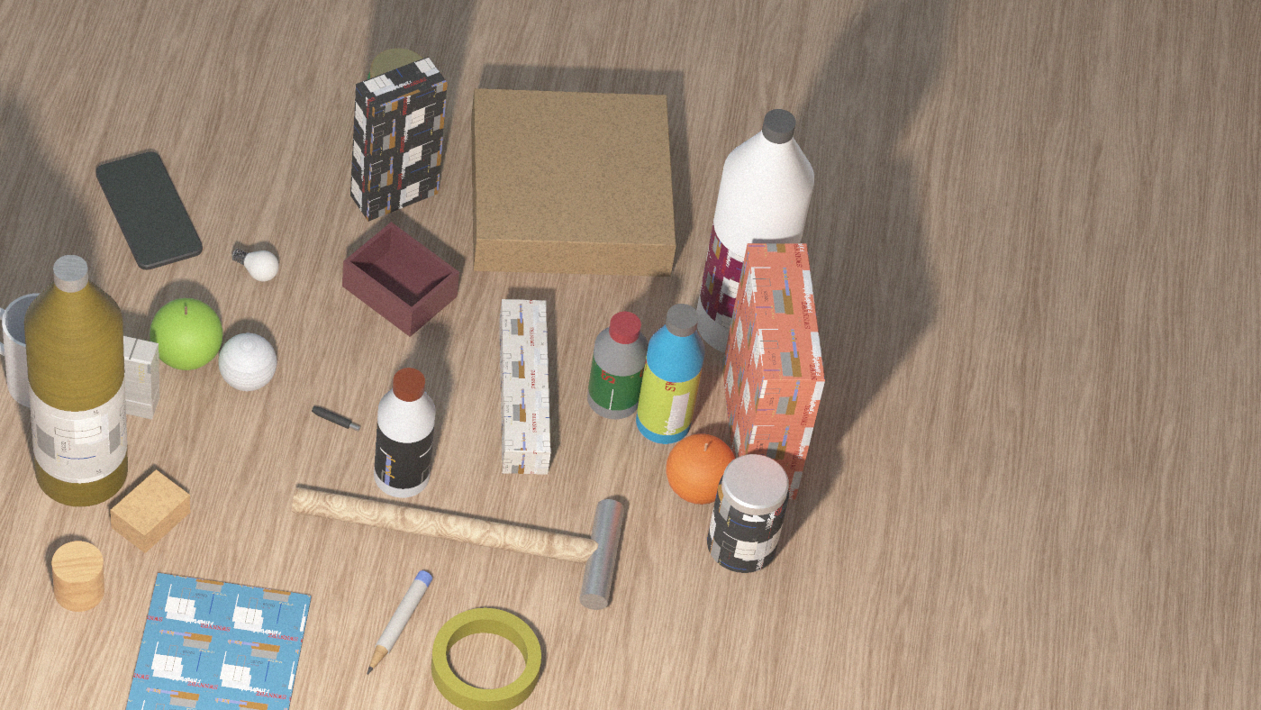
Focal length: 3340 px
How far does the box @ x=397, y=138 lie from the point of view of this shot? I need it in m.

Roughly 3.33m

How far does the ball @ x=247, y=361 lie from the point of view of this shot? I need it in m.

Roughly 3.23m

How far does the bottle @ x=77, y=387 lie from the point of view of this shot? I need it in m.

Roughly 3.02m

How far does the point at x=31, y=309 lie from the point of view of this shot? I need it in m.

Roughly 3.00m

How far does the point at x=1166, y=294 lie from the point of view of this shot? I need it in m.

Roughly 3.46m

